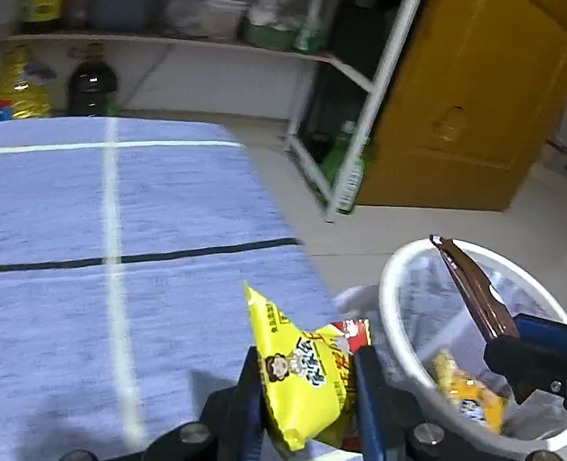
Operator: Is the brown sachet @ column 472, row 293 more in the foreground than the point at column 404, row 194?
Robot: Yes.
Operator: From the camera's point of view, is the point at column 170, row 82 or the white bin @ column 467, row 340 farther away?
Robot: The point at column 170, row 82.
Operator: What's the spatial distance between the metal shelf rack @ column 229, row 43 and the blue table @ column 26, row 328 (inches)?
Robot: Around 37.0 inches.
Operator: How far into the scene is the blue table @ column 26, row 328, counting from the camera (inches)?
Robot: Around 7.1 inches.
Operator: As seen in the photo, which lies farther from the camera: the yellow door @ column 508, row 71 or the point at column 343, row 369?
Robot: The yellow door @ column 508, row 71.
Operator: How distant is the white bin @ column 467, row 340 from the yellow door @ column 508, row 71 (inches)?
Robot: Around 39.8 inches.
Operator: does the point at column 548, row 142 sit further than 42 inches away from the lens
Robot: Yes.
